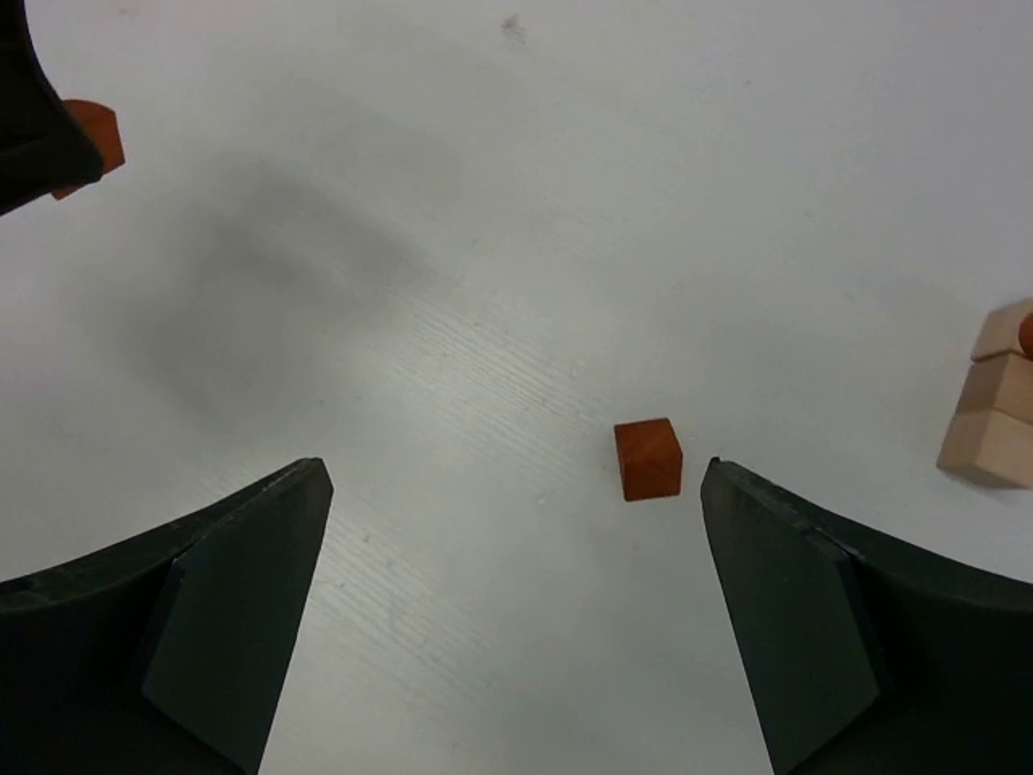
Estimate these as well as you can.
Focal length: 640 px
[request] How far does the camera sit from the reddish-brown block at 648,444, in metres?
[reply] 0.321 m.
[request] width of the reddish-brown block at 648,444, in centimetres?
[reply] 3.0 cm.
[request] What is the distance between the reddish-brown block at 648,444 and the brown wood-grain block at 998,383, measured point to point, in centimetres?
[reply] 17.3 cm.
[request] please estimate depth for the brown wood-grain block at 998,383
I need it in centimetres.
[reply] 30.7 cm.
